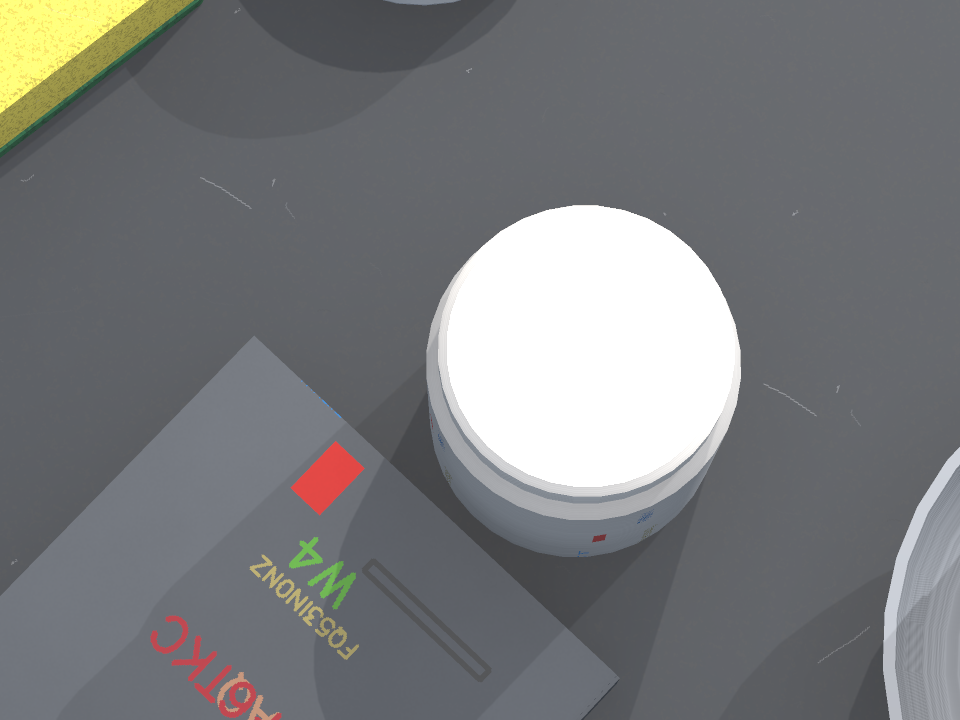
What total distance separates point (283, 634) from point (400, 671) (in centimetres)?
3.1

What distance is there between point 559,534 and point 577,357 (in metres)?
0.06

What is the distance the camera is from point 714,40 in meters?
0.83

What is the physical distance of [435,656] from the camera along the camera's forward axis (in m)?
0.78

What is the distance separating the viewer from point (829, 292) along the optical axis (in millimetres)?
814

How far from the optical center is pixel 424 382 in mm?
810

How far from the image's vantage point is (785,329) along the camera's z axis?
81.2 centimetres

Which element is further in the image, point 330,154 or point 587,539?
point 330,154

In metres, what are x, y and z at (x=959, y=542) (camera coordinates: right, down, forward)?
(0.121, 0.046, 0.780)

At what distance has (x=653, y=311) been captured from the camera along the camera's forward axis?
2.349 feet

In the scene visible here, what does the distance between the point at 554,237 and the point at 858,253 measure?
12.8 centimetres

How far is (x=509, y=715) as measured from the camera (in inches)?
30.54

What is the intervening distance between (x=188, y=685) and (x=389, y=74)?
173mm

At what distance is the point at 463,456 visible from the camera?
0.73 meters

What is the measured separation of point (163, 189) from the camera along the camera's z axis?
0.82 m

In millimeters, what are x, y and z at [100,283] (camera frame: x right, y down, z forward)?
(-100, -20, 814)

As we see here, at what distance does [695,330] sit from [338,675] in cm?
13.7

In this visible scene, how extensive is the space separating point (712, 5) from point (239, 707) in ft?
0.74

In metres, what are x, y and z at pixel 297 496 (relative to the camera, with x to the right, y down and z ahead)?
(-0.047, 0.035, 0.786)

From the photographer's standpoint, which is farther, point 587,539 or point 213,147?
point 213,147
